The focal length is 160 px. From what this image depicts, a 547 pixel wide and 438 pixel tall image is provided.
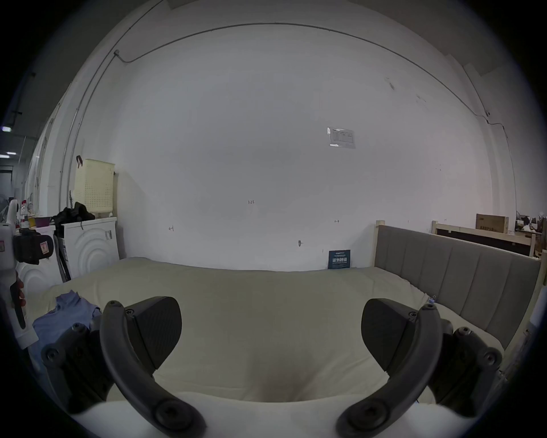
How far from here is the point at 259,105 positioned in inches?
40.79

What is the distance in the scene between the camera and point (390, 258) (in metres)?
0.849

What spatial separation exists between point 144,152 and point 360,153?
1810 mm

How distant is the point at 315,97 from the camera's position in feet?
3.397

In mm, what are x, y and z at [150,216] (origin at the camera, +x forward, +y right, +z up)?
(1091, -1015, 22)

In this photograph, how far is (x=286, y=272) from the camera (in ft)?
3.455

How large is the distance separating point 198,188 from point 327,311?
43.12 inches

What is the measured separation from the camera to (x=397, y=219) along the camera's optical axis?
3.674 feet

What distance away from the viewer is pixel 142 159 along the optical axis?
1.050 metres

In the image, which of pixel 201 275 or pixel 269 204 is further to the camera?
pixel 269 204

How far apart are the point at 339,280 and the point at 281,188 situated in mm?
706

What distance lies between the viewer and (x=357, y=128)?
1061 mm

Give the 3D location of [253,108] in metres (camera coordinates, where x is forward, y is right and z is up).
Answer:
(1.038, -0.153, 0.839)

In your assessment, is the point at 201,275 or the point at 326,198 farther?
the point at 326,198

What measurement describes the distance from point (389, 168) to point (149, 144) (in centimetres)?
207.1

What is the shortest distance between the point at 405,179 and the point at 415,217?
360mm

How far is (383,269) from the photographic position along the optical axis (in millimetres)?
894

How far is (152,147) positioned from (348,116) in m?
1.657

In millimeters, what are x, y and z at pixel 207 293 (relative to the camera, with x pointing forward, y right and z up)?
(709, -327, -368)

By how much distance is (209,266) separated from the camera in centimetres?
111.4
